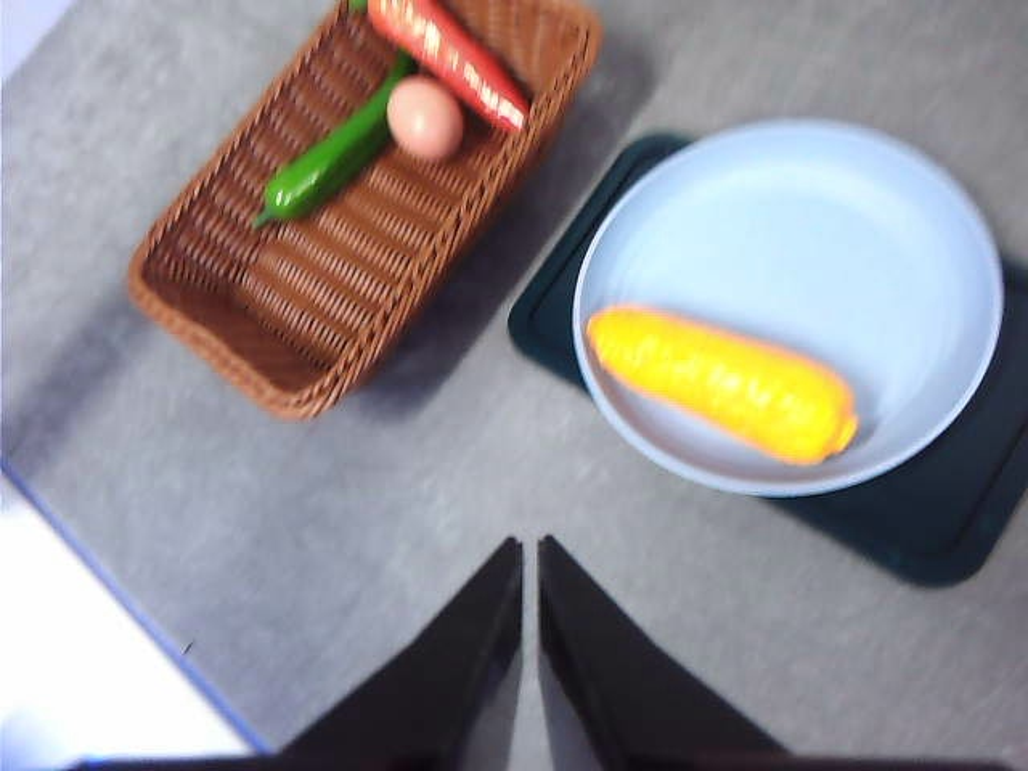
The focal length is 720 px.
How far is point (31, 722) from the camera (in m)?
0.43
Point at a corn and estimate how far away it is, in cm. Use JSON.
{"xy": [773, 397], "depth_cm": 32.6}
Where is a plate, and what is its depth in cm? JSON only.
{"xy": [811, 236], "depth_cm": 38.9}
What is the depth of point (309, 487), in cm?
43.6
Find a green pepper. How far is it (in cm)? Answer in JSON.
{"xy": [333, 161], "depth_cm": 47.2}
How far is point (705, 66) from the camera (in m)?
0.46
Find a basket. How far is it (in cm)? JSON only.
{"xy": [294, 305], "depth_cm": 47.5}
